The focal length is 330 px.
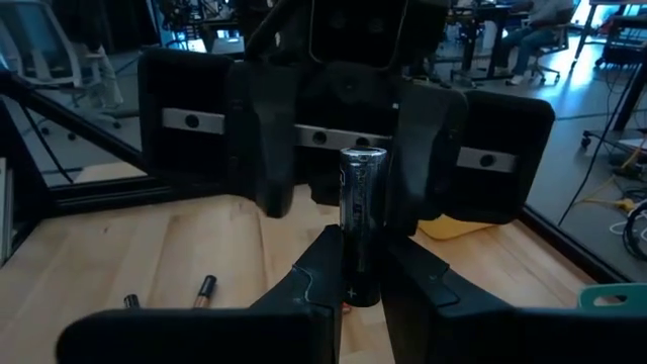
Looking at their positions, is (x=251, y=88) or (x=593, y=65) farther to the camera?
(x=593, y=65)

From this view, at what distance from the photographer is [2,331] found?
34.4 centimetres

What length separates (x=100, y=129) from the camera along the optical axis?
0.472m

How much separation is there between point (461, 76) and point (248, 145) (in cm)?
500.3

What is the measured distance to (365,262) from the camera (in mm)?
94

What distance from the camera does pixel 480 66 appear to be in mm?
4558

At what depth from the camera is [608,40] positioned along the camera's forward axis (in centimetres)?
405.4

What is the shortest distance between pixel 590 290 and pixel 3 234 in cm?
69.4

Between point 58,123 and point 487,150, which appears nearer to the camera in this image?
point 487,150

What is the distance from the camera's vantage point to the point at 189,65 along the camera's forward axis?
0.141m

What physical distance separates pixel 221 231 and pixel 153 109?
1.194ft

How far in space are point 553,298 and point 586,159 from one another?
9.270 feet

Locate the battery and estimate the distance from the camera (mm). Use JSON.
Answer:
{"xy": [361, 218], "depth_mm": 92}

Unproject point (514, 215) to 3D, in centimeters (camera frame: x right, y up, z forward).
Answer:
(9.0, -1.5, 15.7)

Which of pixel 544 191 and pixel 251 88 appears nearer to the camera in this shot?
pixel 251 88

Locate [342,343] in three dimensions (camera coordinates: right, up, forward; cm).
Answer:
(1.6, -16.0, 32.9)

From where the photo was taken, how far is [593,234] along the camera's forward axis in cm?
176.3

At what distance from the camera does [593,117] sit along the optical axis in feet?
10.746
